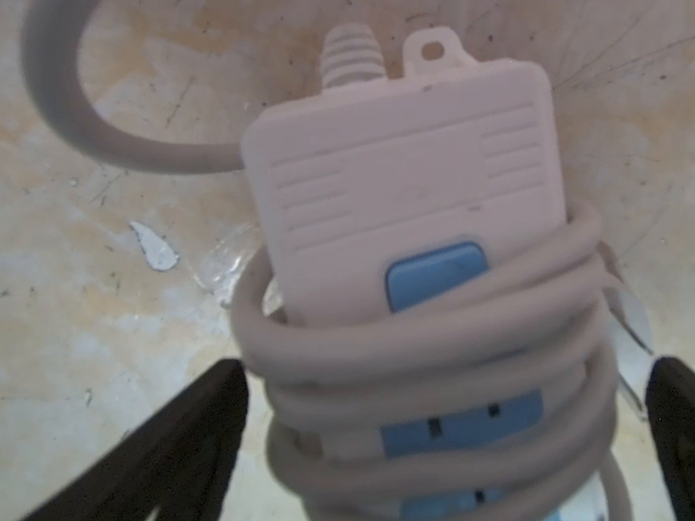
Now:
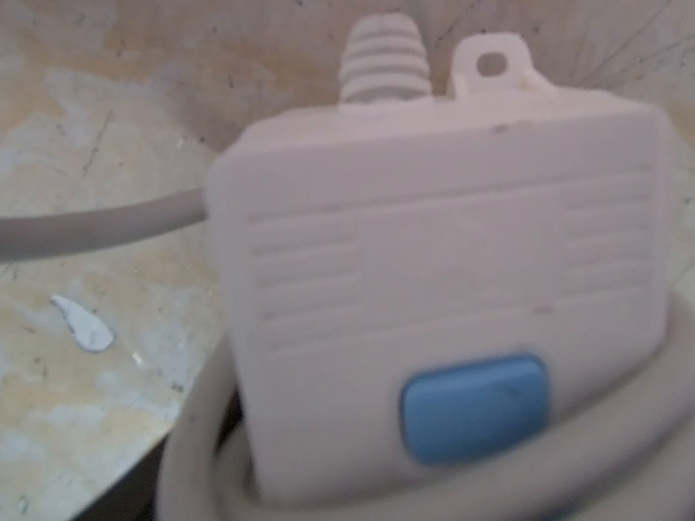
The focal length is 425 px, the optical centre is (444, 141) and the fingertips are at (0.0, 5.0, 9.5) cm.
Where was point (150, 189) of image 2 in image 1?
[218, 139]
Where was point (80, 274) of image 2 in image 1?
[156, 205]
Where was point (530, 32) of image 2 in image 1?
[526, 40]
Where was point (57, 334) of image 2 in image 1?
[131, 254]
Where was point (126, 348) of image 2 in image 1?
[187, 269]
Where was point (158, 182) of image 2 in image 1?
[225, 134]
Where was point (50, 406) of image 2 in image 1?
[119, 313]
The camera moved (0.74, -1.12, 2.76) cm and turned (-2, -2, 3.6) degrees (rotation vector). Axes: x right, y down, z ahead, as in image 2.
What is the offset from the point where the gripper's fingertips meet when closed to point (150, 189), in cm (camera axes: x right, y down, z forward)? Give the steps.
Match in image 1: (218, 139)
Lens distortion: small
Corrected for the turn = (218, 139) rotated by (2, 2, -3.6) degrees = (236, 138)
Shift in x = 236 - 150 = 86 px
Pixels from centre = 236 - 444 = -208 px
Depth = (focal length · move right - pixels from centre · move ahead) / shift = (425 · 0.74 - (-208) · 2.76) / 86 = (314.5 - (-574.08)) / 86 = 888.58 / 86 = 10.3 cm
Right of the camera = (x - centre x) · depth / focal length = (150 - 444) · 10.3 / 425 = -7.1 cm
Down from the camera = (y - centre y) · depth / focal length = (189 - 141) · 10.3 / 425 = 1.2 cm
Offset = (right, down, depth) - fingertips = (-7.1, 1.2, 10.3) - (0.0, 5.0, 9.5) = (-7.1, -3.8, 0.8) cm
Would the fingertips close on that exact spot? no
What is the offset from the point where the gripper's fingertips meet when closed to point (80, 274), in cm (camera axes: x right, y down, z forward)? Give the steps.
Match in image 1: (156, 205)
Lens distortion: small
Corrected for the turn = (156, 205) rotated by (2, 2, -3.6) degrees = (183, 206)
Shift in x = 183 - 80 = 103 px
Pixels from centre = 183 - 444 = -261 px
Depth = (focal length · move right - pixels from centre · move ahead) / shift = (425 · 0.74 - (-261) · 2.76) / 103 = (314.5 - (-720.36)) / 103 = 1034.86 / 103 = 10.0 cm
Right of the camera ≈ -8.6 cm
Down from the camera ≈ 2.9 cm
Offset = (right, down, depth) - fingertips = (-8.6, 2.9, 10.0) - (0.0, 5.0, 9.5) = (-8.6, -2.1, 0.5) cm
Would the fingertips close on that exact spot? no
